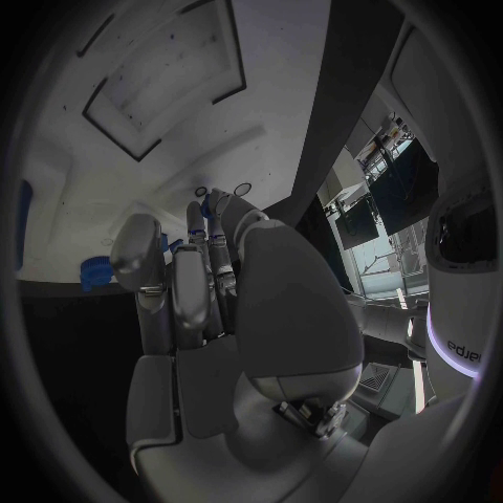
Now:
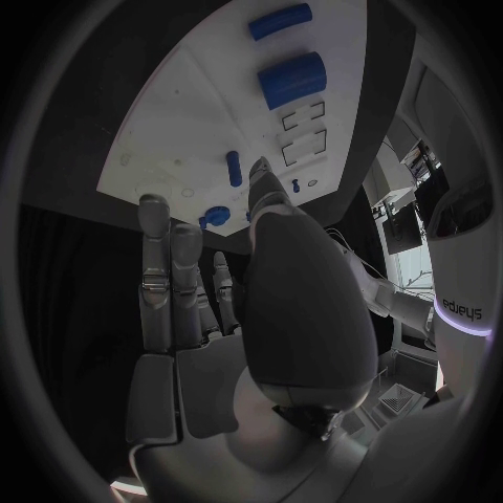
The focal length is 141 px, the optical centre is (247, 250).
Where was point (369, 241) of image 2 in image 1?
[324, 241]
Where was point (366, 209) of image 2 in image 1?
[318, 209]
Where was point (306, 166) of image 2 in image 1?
[215, 154]
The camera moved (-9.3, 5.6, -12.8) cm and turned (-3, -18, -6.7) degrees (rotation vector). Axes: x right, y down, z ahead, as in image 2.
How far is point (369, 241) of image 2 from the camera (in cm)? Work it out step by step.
In image 1: (324, 241)
Lens distortion: too large to triangulate
Estimated depth ≈ 120.7 cm
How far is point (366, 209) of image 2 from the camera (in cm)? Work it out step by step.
In image 1: (318, 209)
Lens distortion: too large to triangulate
Estimated depth ≈ 120.8 cm
